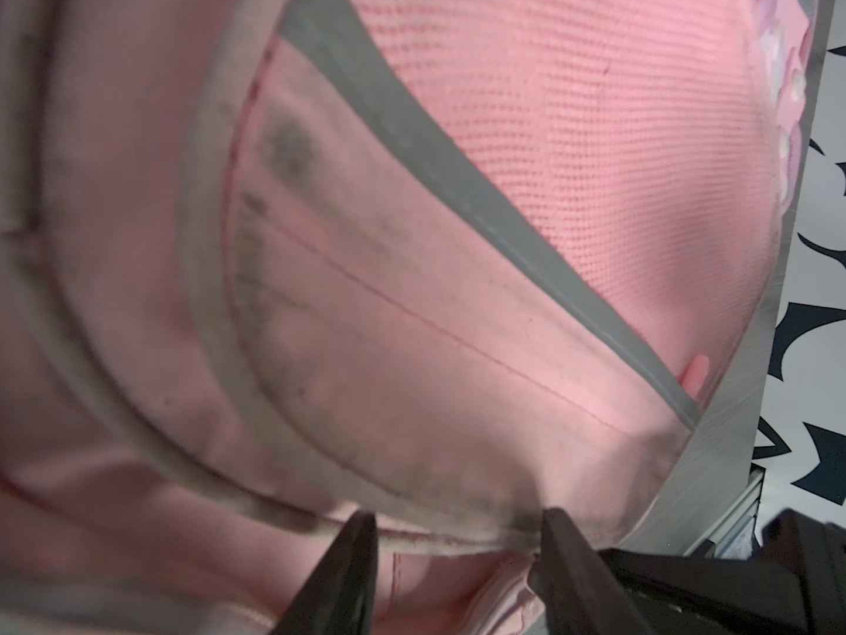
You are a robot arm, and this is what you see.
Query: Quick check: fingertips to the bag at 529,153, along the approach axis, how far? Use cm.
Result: approx. 2.9 cm
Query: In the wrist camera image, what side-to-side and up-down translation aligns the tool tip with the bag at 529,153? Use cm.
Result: right: 1.8 cm; up: 7.8 cm
